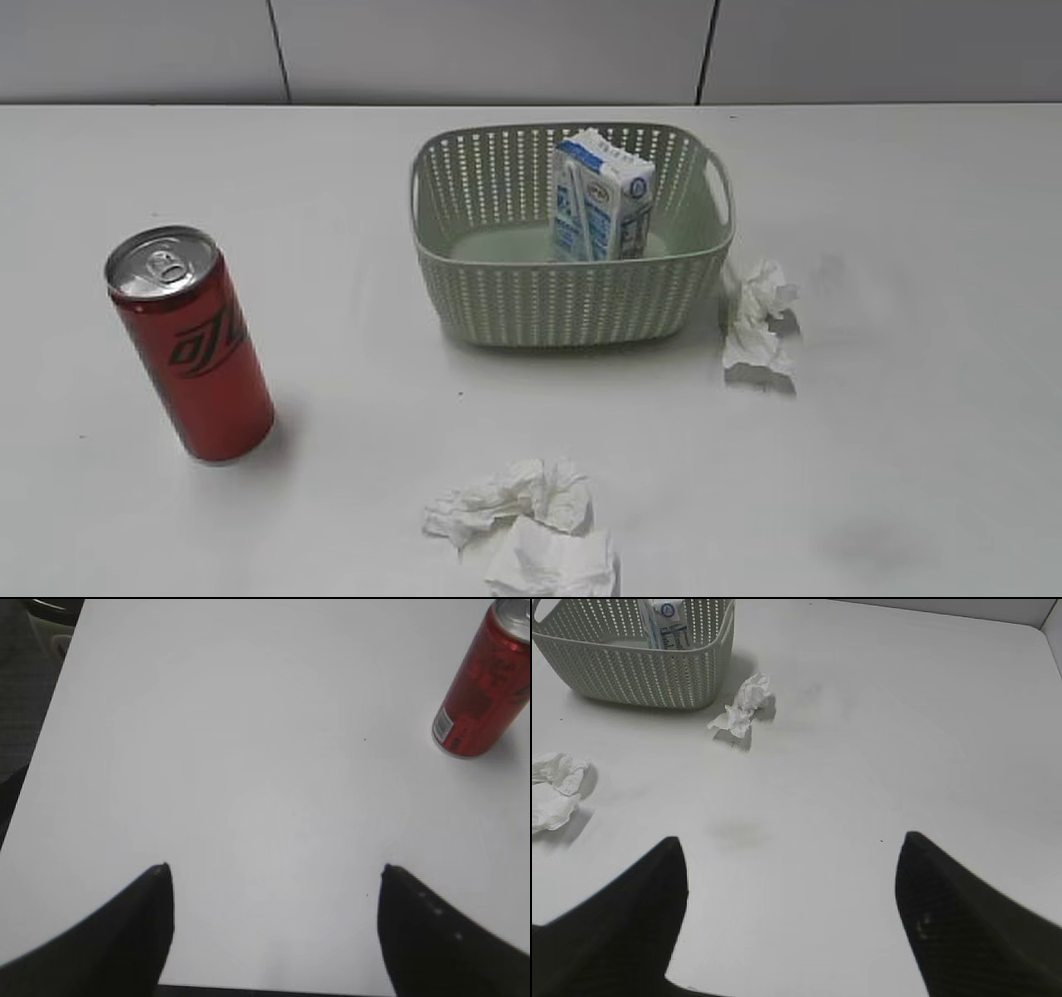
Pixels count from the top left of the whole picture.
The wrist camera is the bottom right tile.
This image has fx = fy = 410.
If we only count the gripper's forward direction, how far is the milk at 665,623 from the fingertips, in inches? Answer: 15.0 inches
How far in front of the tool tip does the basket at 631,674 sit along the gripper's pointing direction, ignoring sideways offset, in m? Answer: 0.330 meters
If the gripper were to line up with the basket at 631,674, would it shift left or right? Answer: left
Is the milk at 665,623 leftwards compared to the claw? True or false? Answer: true
